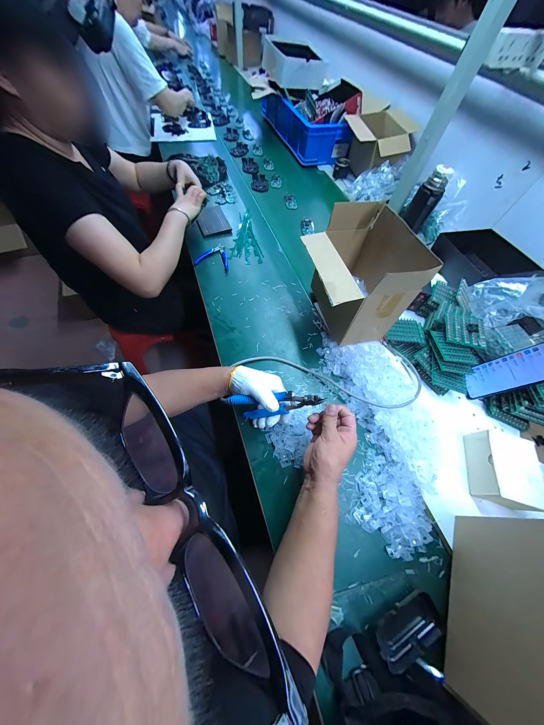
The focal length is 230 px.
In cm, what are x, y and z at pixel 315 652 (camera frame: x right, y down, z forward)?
(5.5, 36.6, 28.8)

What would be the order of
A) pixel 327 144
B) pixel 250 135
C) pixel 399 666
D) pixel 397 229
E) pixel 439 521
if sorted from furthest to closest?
pixel 250 135 → pixel 327 144 → pixel 397 229 → pixel 439 521 → pixel 399 666

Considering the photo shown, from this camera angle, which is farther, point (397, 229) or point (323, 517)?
point (397, 229)

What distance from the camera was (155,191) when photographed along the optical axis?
780mm

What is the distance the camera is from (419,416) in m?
0.472

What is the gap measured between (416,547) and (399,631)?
4.67 inches

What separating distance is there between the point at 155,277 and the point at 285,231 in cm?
56.3

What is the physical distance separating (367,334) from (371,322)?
5.0 centimetres

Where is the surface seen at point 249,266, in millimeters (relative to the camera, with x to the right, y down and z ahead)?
(-71, -303, 725)

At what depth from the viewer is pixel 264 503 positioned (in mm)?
431

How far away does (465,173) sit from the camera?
79.1 cm

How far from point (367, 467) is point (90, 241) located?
0.751 meters

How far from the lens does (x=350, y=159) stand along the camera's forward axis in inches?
40.68

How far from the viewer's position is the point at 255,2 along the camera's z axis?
1.562 meters

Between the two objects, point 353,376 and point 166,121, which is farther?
point 166,121

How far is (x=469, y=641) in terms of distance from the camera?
1.069 ft

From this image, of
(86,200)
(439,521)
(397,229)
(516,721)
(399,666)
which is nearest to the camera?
(516,721)

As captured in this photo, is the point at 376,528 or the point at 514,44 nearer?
the point at 376,528

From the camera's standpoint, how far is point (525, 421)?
51.0cm

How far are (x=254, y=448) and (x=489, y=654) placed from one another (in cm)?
42.2

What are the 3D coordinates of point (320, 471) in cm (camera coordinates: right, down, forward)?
(7.8, 17.3, 36.4)

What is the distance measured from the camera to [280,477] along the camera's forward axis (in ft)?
1.485

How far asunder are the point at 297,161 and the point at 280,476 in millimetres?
1326
